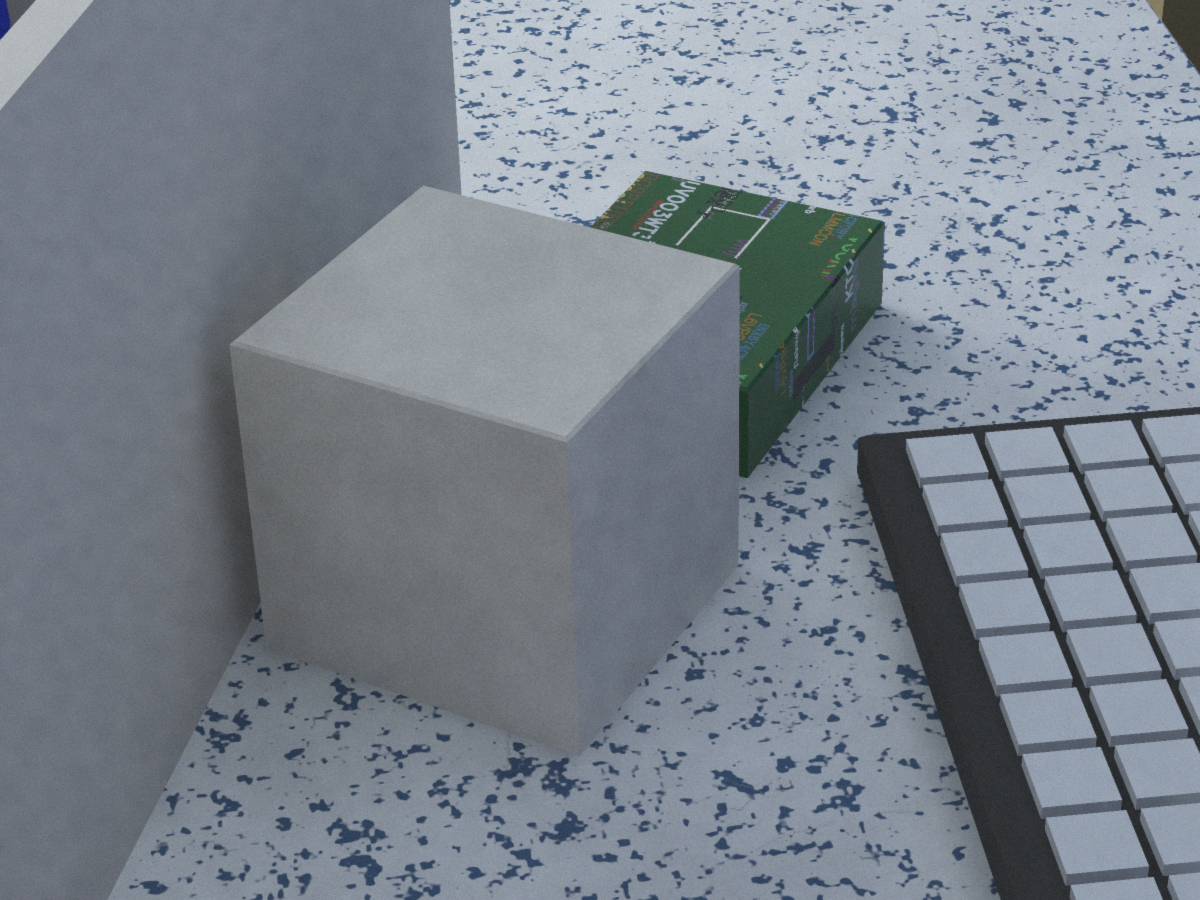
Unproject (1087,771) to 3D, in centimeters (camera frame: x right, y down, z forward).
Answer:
(9.7, 6.4, 53.6)

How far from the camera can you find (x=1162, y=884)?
20.21 inches

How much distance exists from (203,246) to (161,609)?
0.07 m

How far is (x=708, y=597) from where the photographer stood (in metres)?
0.61

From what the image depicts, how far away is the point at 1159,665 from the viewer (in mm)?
563

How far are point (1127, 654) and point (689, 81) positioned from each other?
0.32m

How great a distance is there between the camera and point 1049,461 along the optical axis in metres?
0.62

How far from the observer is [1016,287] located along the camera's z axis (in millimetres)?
723

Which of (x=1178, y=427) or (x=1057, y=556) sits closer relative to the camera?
(x=1057, y=556)

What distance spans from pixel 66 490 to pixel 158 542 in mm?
53

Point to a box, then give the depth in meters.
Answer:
[494, 461], 0.536 meters

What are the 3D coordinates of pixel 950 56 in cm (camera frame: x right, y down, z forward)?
(10.9, -12.2, 83.9)

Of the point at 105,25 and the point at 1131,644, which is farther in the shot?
the point at 1131,644

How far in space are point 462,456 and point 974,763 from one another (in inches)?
4.75

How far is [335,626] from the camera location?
586 mm

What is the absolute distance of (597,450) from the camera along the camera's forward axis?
53.7cm

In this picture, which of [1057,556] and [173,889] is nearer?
[173,889]

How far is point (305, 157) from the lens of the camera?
0.62 m
